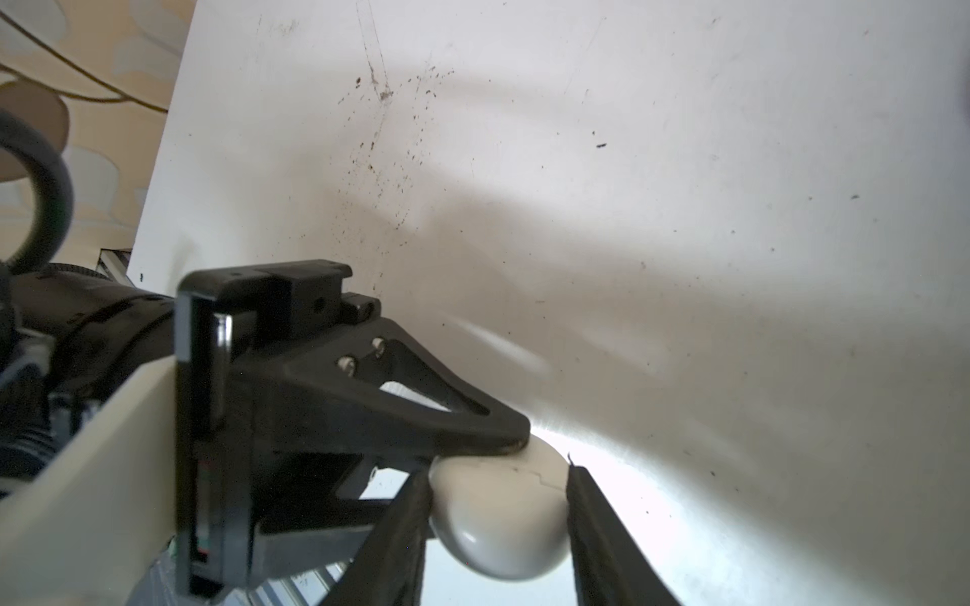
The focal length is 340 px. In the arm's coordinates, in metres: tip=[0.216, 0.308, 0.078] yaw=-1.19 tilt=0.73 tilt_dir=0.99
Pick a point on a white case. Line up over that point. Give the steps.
White case: at (499, 541)
Spot straight below the gripper: (494, 490)
Error right in the image ≈ 0.005 m
Error up in the image ≈ -0.009 m
Image right, in the arm's axes = (cos(yaw), sin(yaw)) = (cos(-1.19), sin(-1.19)) = (0.372, -0.928)
Image up, in the arm's axes = (-sin(yaw), cos(yaw)) = (0.928, 0.372)
Move = error right · image right + error up · image up = 0.005 · (0.372, -0.928) + (-0.009) · (0.928, 0.372) = (-0.006, -0.008) m
Goal = tip + move = (0.216, 0.308) + (-0.006, -0.008) = (0.210, 0.300) m
Length of the move = √((-0.006)² + (-0.008)²) = 0.010 m
Lined up already (within 0.02 m)? 0.010 < 0.02, so yes
